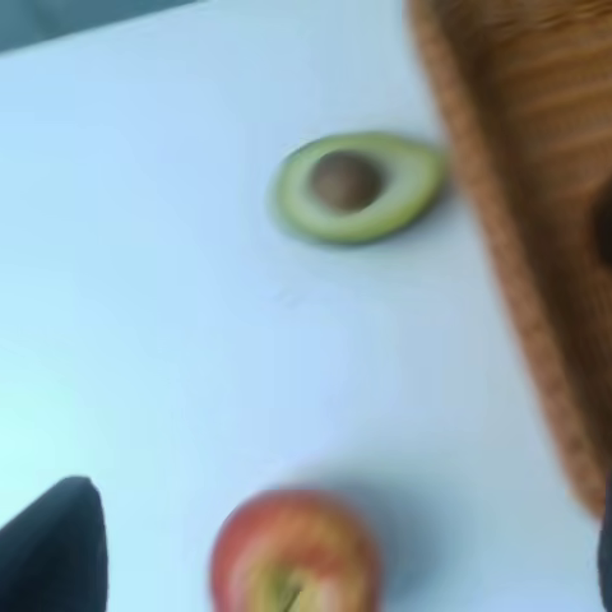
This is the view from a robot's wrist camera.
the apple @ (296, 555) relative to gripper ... 1.5 cm left, 14.2 cm down, 15.2 cm forward
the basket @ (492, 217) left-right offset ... 7.3 cm right
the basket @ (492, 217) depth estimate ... 34.9 cm
